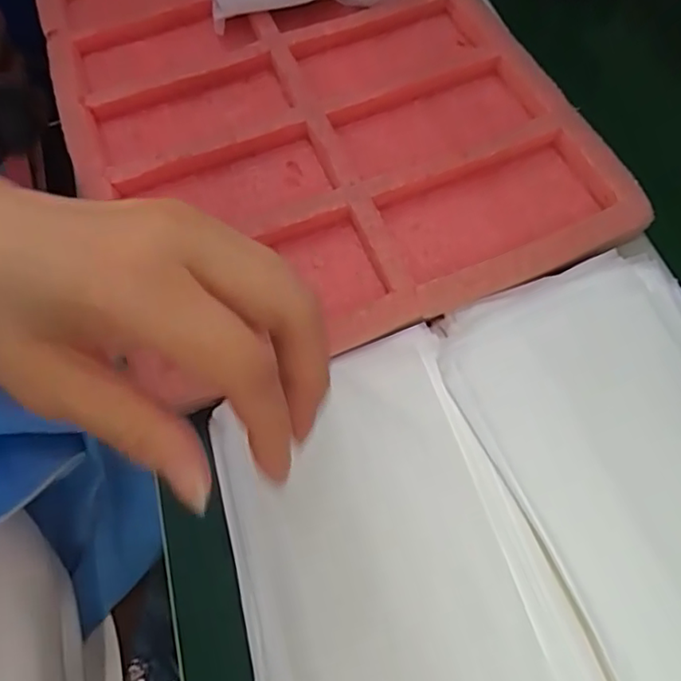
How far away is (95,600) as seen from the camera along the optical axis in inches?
15.03

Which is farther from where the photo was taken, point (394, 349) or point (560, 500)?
point (394, 349)

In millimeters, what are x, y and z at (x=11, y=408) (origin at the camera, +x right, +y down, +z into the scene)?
(-133, 27, 248)

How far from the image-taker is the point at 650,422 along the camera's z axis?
31.6 centimetres

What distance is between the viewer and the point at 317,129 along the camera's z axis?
427 millimetres

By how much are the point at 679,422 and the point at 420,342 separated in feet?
0.45

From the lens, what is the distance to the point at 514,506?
311 mm

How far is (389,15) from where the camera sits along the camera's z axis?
1.567ft

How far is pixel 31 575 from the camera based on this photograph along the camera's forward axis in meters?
0.29

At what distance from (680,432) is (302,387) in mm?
220

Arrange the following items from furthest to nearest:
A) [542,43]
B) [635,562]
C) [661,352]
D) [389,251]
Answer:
[542,43] > [389,251] > [661,352] > [635,562]

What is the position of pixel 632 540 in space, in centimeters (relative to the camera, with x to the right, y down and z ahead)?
(13.7, 9.3, 29.6)

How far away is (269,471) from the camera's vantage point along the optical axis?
190mm

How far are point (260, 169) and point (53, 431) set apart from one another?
9.29 inches

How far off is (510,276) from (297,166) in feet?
0.56

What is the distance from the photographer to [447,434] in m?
0.32

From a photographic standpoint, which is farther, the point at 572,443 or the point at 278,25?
the point at 278,25

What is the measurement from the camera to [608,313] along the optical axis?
0.33 m

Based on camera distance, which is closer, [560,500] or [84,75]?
[560,500]

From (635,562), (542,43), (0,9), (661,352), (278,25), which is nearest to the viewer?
(635,562)

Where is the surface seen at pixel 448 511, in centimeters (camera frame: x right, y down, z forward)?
(5.4, 8.5, 31.6)

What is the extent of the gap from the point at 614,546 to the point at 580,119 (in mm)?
278

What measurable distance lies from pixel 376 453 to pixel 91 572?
0.20 metres
